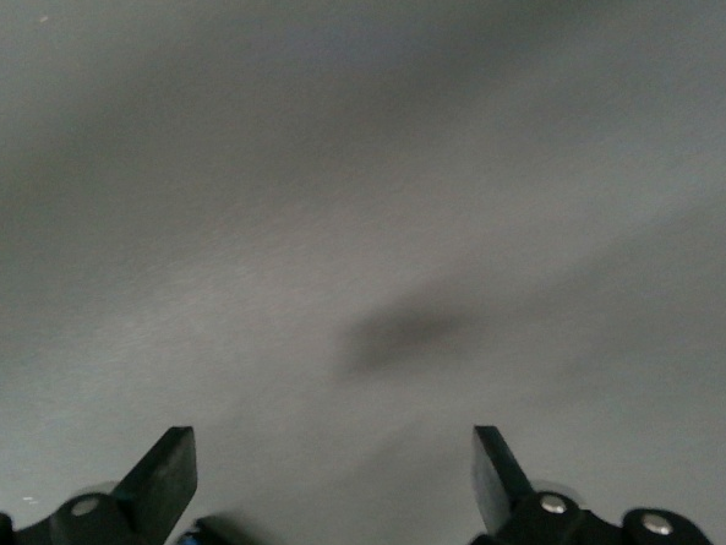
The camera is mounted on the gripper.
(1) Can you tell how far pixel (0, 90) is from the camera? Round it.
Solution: Estimated at 22 cm.
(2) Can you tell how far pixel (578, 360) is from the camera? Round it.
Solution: Estimated at 20 cm.
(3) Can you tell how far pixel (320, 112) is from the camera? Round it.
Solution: Estimated at 20 cm.
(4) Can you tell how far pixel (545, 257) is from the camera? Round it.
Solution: Estimated at 20 cm.
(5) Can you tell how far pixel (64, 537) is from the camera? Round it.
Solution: Estimated at 9 cm.
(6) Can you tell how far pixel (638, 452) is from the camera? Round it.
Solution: Estimated at 21 cm.
